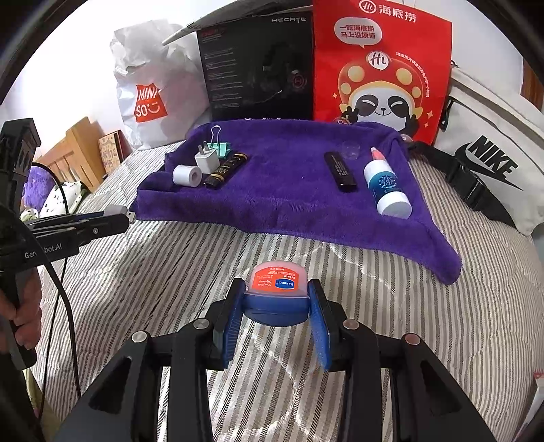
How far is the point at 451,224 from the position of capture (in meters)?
0.195

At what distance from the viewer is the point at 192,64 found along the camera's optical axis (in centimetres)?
29.1

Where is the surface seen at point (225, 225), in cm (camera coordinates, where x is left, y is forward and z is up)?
(5.4, 21.8, 0.6)

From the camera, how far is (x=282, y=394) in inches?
4.48

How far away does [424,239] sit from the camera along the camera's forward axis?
0.503ft

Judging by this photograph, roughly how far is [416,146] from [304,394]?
1.187ft

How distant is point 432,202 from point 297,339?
0.241 m

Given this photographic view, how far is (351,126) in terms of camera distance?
287 millimetres

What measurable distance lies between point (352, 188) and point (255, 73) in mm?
268

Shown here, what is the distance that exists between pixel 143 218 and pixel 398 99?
0.421 metres

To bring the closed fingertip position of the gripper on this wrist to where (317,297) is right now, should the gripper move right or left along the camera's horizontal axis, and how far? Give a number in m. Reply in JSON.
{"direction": "right", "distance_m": 0.019}

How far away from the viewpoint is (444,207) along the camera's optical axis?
21.5 cm

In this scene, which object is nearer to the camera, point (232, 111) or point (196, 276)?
point (196, 276)

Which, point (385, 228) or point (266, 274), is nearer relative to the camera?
point (266, 274)

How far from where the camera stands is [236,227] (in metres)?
0.213

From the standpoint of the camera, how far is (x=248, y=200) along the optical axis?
0.187 meters

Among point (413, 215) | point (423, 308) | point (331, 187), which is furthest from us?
point (331, 187)

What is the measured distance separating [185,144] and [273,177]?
0.163 meters

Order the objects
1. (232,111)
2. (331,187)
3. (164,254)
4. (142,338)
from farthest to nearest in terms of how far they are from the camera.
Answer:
1. (232,111)
2. (331,187)
3. (164,254)
4. (142,338)

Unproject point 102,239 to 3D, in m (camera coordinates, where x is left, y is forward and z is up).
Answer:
(0.255, 0.228, -0.013)

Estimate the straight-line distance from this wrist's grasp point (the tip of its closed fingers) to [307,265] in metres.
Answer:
0.059

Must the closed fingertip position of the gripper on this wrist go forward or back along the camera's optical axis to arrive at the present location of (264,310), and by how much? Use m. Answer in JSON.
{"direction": "back", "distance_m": 0.027}

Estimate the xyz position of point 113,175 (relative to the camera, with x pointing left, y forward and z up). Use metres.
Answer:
(0.363, 0.351, 0.123)

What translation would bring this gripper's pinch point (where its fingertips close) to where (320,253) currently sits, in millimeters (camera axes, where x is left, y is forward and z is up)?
(-40, 60, 16)

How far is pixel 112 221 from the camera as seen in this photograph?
0.147m

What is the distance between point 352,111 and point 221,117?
256 millimetres

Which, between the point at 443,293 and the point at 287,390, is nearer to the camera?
the point at 287,390
